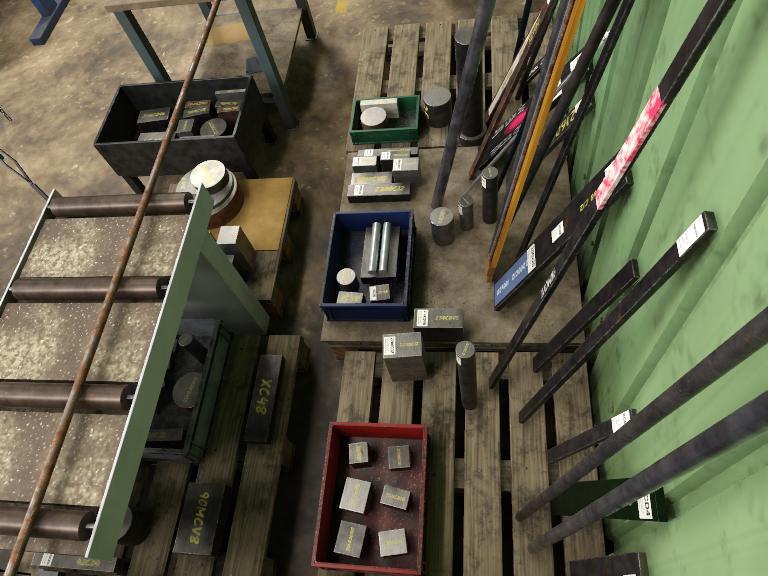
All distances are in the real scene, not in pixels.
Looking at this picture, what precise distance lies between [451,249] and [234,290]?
2.591ft

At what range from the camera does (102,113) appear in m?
3.092

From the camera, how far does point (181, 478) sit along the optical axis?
1.854 m

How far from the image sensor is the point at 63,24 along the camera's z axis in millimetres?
3600

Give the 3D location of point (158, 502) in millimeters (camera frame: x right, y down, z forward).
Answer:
(-719, 684, 1826)

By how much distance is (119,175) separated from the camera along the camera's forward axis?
258.3cm

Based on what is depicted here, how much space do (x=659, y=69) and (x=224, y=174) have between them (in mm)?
1654

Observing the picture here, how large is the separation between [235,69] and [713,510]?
8.782 ft

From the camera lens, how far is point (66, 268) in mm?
1599

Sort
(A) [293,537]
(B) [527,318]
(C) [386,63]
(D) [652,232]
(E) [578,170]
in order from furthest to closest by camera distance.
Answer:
(C) [386,63], (E) [578,170], (A) [293,537], (B) [527,318], (D) [652,232]

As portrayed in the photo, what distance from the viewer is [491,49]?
2653 mm

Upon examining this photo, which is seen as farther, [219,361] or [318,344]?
[318,344]

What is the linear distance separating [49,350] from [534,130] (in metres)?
1.346

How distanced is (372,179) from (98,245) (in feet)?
3.541

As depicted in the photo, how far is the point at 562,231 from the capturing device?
1.600m

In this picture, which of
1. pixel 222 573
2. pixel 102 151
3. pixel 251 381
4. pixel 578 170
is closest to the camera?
pixel 222 573

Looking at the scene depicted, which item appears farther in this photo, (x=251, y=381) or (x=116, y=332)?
(x=251, y=381)

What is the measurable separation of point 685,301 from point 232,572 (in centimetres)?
143.9

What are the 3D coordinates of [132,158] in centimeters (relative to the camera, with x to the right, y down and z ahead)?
(-108.7, -55.9, 247.4)

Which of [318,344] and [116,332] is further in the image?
[318,344]

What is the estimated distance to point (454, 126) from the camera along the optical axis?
1.829m

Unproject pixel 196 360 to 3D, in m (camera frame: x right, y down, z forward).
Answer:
(-0.674, 0.261, 2.060)

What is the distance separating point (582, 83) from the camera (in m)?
2.055
